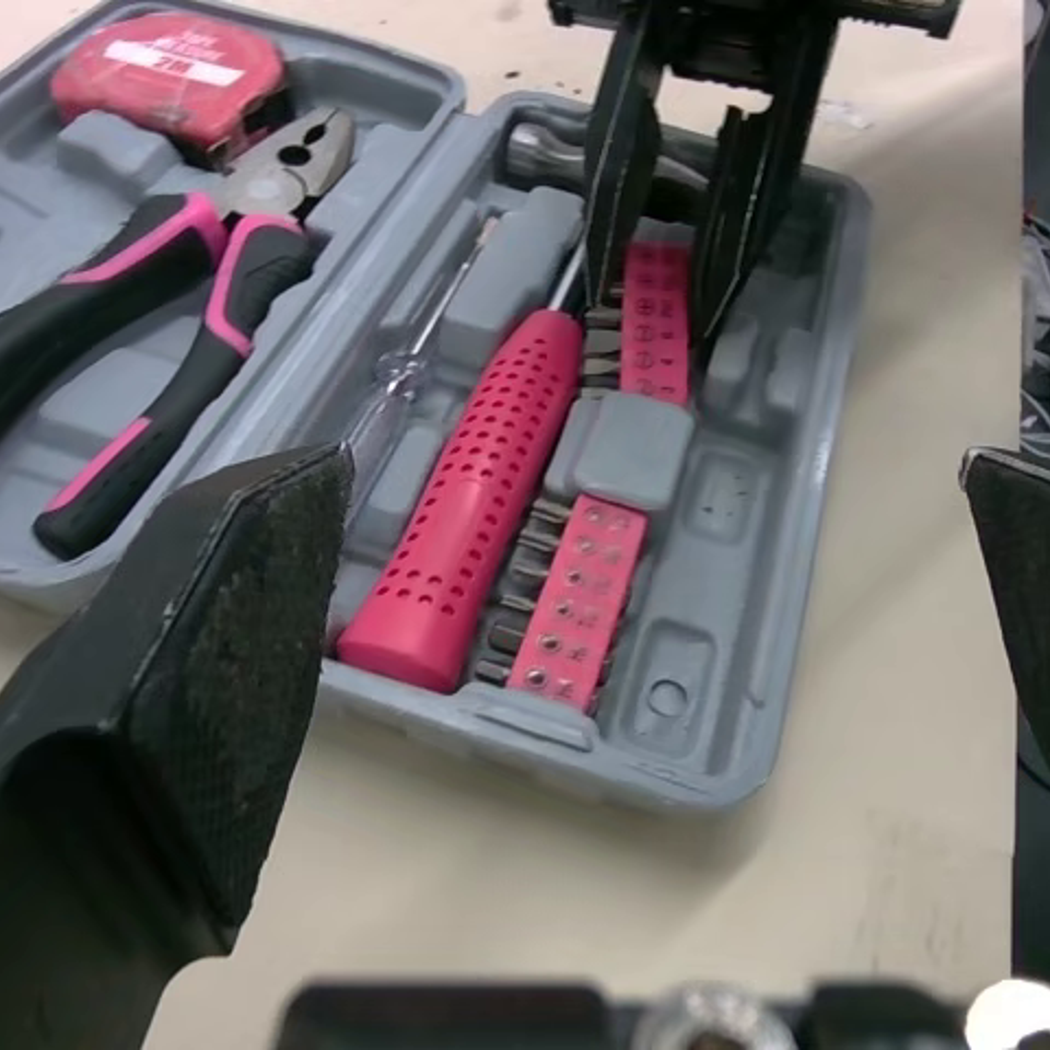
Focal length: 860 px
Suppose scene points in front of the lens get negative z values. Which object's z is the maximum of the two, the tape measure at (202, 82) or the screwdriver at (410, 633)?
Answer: The screwdriver.
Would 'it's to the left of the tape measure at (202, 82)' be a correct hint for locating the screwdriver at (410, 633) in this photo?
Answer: No.
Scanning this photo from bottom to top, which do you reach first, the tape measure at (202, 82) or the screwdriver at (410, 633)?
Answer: The screwdriver.
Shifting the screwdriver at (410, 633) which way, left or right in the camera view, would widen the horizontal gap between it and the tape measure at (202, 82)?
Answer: Right.
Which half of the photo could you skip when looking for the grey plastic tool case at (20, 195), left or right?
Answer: Right.
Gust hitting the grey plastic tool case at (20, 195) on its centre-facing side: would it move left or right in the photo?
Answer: Left.
